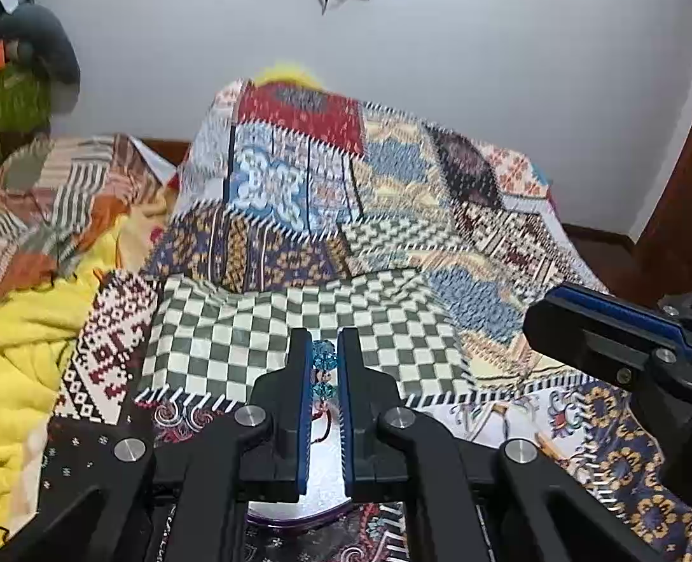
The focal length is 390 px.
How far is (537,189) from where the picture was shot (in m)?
0.776

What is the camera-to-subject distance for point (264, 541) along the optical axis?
0.653 feet

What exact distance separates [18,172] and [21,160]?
0.159ft

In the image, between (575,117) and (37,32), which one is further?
(575,117)

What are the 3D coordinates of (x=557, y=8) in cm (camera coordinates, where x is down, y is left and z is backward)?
(-106.9, -88.6, -112.2)

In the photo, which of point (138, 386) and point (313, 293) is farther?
point (313, 293)

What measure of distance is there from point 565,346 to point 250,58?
56.64 inches

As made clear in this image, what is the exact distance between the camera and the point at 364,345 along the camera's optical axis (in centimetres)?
31.2

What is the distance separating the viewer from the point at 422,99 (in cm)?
139.2

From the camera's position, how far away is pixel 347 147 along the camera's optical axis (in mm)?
671

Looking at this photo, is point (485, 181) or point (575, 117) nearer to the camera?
point (485, 181)

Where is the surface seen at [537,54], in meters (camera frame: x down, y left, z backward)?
(-0.901, -0.808, -1.267)

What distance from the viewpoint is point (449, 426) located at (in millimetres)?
268

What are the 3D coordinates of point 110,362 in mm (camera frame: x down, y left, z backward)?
(68, 182, -262)

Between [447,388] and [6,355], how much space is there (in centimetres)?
39.5

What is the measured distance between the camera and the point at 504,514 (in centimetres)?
6.1

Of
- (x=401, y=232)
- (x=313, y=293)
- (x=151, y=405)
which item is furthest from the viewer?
(x=401, y=232)

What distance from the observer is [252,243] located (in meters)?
0.480

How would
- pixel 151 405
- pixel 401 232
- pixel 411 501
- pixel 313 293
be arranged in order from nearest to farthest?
pixel 411 501 → pixel 151 405 → pixel 313 293 → pixel 401 232

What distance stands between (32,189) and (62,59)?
29.83 inches

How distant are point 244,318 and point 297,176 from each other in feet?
1.106

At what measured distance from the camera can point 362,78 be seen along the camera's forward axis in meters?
1.315

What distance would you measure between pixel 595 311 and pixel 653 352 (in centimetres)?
2.4
